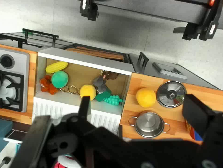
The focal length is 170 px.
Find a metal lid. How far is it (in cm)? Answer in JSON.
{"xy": [171, 94], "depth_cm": 56.2}
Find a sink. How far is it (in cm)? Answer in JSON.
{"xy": [91, 61], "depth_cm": 62.9}
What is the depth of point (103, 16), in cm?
107.5
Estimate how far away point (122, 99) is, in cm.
67.6
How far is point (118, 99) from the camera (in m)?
0.685
